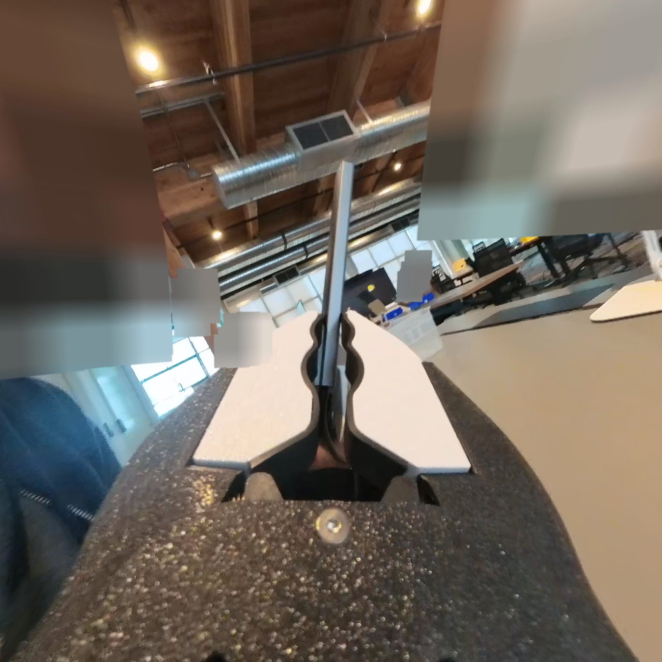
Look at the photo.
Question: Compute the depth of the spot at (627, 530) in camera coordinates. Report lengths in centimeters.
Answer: 13.6 cm

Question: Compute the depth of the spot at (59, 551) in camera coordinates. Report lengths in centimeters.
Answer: 18.2 cm

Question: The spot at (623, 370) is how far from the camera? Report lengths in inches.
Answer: 9.8 in

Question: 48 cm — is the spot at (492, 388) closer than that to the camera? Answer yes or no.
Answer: yes

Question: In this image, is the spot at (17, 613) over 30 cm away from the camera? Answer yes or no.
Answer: no

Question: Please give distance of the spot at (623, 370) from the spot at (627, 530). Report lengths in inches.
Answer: 6.9 in

